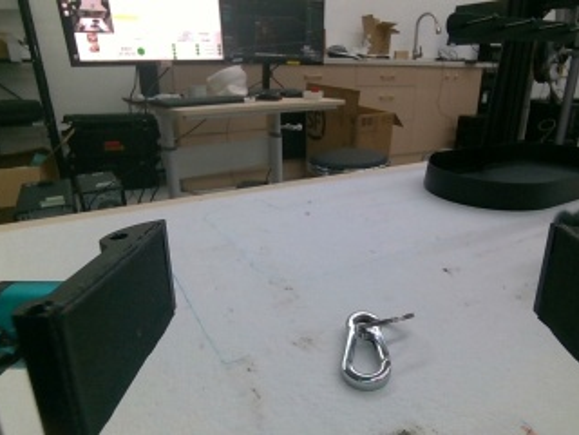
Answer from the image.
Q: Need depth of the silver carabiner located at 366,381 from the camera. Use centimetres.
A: 18.1 cm from the camera.
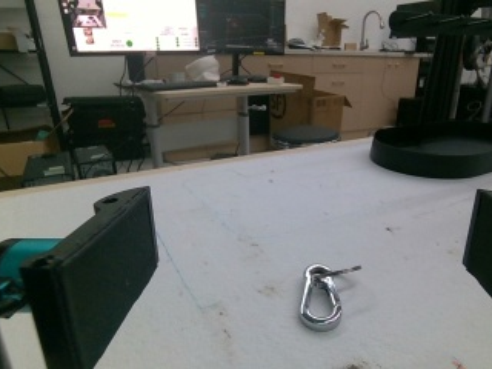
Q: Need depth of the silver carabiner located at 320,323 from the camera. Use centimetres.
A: 18.1 cm from the camera.
